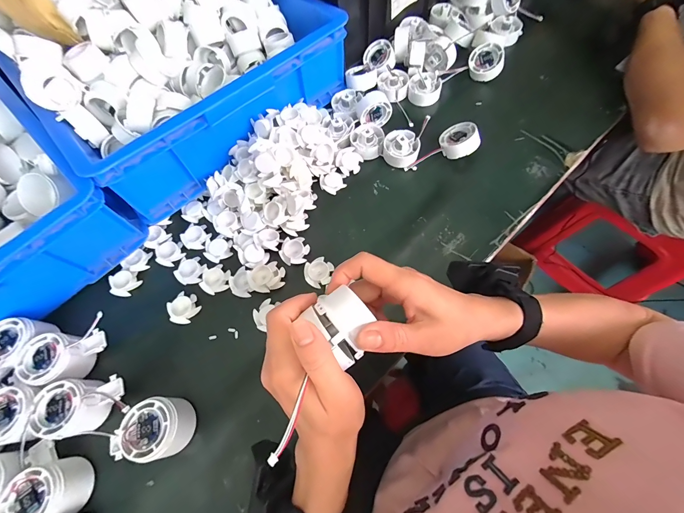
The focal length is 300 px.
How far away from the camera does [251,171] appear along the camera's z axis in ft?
1.463

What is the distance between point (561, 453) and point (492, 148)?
42.6 centimetres

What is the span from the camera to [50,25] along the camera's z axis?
0.413 m

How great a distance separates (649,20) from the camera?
0.466 m

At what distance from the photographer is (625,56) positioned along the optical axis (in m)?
0.488

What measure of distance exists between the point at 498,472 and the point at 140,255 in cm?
49.0

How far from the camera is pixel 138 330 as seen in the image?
1.347 feet

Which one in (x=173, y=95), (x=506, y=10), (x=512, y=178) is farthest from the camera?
(x=506, y=10)

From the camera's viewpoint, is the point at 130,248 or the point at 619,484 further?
the point at 130,248

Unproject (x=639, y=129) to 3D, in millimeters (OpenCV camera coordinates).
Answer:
(453, -194, 464)

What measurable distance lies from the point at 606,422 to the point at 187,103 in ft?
1.827

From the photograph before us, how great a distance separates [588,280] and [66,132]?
126.7 cm

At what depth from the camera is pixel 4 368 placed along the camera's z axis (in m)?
0.360

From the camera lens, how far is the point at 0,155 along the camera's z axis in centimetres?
45.1

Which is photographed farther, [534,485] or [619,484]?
[534,485]

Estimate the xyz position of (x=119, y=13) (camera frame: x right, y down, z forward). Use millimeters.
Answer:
(-320, -350, 436)

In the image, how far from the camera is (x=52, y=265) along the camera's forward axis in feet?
1.241

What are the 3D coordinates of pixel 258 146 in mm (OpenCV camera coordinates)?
(-117, -154, 427)

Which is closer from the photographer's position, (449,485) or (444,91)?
(449,485)

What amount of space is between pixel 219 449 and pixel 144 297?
0.229 meters

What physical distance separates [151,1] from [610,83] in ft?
2.403

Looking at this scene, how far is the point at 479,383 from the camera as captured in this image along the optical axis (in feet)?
1.652

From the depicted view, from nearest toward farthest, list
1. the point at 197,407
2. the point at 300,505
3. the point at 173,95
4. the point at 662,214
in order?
the point at 300,505, the point at 197,407, the point at 173,95, the point at 662,214
